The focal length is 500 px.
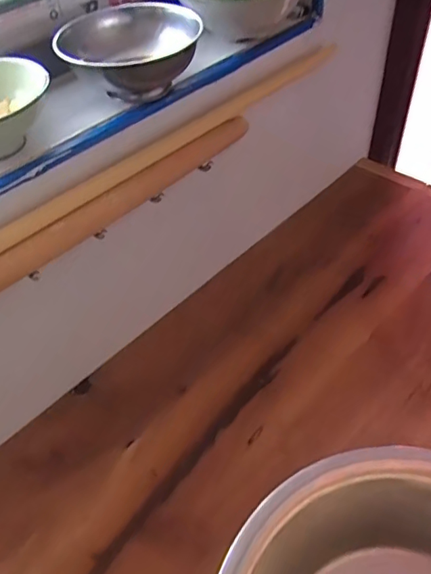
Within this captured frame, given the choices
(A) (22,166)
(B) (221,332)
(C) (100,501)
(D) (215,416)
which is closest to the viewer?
(A) (22,166)

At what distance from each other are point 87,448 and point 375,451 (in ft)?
1.13

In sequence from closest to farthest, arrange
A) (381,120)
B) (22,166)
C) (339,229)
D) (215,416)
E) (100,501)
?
(22,166)
(100,501)
(215,416)
(339,229)
(381,120)

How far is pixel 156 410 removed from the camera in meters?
0.66

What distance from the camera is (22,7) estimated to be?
1.695ft

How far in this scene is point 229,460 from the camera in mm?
568

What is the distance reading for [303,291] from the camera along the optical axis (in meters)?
0.75

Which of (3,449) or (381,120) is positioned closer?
(3,449)

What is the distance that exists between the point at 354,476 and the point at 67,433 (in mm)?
346

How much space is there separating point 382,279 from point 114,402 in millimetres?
425

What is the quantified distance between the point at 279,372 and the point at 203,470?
157 mm

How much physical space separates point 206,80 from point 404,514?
0.49 meters

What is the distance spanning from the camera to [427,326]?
2.246ft

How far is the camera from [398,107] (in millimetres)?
1068

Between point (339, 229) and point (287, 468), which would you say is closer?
point (287, 468)

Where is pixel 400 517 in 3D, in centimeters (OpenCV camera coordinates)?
(17.3, 21.6, 47.7)

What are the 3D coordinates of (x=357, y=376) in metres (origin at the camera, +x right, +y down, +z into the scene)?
(0.179, 0.112, 0.640)

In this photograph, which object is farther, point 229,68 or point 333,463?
point 229,68

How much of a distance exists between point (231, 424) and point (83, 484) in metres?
0.18

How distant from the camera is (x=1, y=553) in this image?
0.53 metres

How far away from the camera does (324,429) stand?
59.6cm

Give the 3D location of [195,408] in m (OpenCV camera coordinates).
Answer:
(-0.025, 0.151, 0.630)

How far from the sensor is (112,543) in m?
0.52
